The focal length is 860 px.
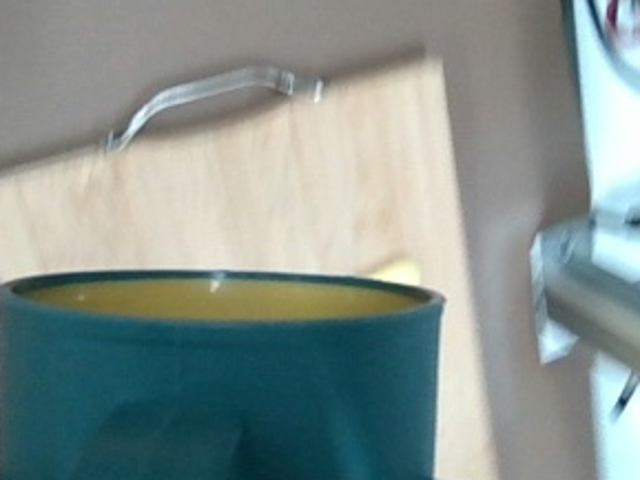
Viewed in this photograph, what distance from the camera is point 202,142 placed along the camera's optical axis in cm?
40.6

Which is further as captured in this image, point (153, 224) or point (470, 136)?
point (470, 136)

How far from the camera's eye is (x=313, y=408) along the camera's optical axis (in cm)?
11.9

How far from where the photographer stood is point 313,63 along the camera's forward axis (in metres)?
0.433

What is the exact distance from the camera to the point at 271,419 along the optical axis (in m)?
0.117

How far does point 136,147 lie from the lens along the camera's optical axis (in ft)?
1.298

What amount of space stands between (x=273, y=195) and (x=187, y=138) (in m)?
0.053

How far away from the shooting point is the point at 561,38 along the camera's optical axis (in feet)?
1.580

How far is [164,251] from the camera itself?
415 millimetres

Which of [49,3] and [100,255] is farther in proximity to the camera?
[100,255]

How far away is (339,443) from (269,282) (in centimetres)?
6.1

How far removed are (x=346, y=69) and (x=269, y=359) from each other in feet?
1.121

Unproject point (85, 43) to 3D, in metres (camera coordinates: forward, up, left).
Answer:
(0.389, 0.091, 0.109)

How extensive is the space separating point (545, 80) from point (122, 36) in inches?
9.26

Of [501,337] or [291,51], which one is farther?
[501,337]

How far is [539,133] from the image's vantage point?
0.491m

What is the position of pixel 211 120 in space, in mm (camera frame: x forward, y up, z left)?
(416, 59, 53)

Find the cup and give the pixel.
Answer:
[220,478]
